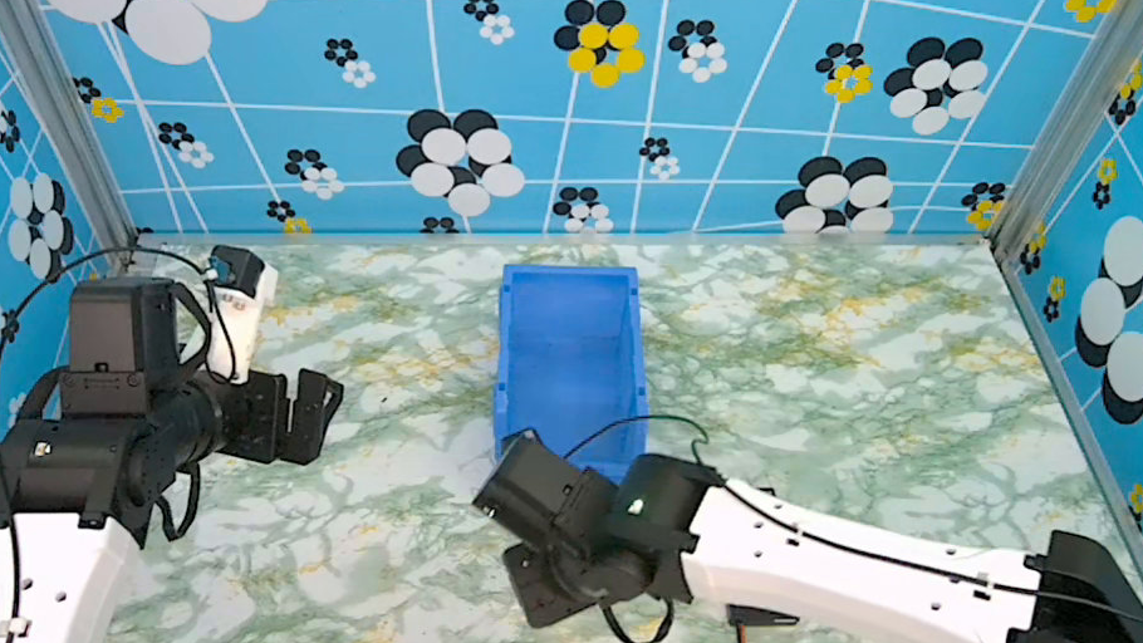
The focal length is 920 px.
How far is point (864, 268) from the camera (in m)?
1.193
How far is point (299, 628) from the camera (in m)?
0.900
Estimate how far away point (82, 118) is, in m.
1.110
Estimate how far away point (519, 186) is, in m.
1.217
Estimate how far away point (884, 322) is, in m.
1.137
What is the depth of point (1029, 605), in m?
0.453
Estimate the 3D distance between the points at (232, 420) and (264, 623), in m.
0.356
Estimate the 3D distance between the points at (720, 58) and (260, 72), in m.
0.533
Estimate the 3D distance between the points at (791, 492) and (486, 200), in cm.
53.2
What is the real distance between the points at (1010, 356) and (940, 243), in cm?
19.4
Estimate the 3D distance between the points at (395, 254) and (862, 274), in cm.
60.6
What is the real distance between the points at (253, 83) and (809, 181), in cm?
70.6
